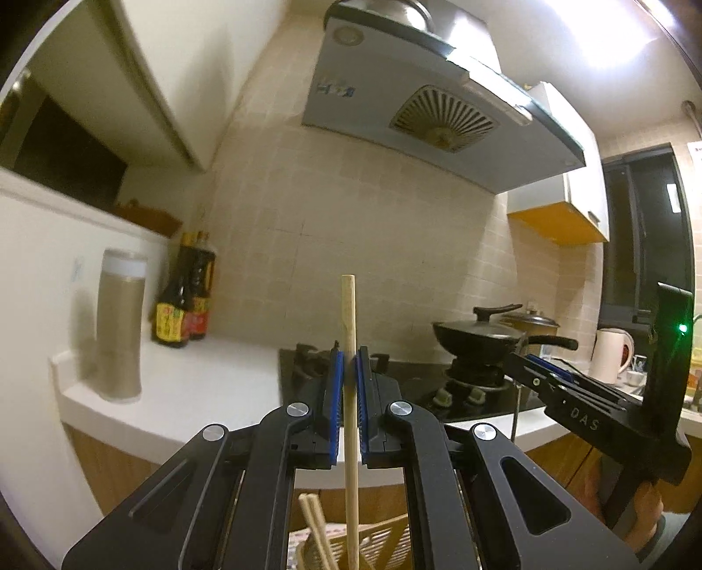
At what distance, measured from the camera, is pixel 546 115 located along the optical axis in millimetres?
478

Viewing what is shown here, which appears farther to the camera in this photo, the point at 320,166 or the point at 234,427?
the point at 320,166

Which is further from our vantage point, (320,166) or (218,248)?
(320,166)

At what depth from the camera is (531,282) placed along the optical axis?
3.692 ft

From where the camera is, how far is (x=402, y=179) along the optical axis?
91.8 centimetres

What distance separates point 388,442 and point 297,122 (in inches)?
39.13

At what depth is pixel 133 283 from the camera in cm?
25.7

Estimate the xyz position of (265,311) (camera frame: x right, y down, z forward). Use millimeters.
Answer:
(-266, 66, 811)

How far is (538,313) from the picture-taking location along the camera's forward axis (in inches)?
45.26

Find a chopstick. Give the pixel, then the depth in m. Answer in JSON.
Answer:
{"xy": [349, 351], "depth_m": 0.122}

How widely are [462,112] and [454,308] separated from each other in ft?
2.313

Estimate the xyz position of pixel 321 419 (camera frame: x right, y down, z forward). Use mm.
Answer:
(-9, 40, 78)

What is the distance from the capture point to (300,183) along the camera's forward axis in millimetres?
823

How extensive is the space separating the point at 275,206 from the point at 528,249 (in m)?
1.163

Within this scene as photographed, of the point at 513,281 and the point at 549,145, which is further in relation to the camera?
the point at 513,281

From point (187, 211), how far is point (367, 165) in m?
0.627

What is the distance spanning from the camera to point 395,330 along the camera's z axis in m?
0.930

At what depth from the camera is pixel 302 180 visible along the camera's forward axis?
2.702 ft
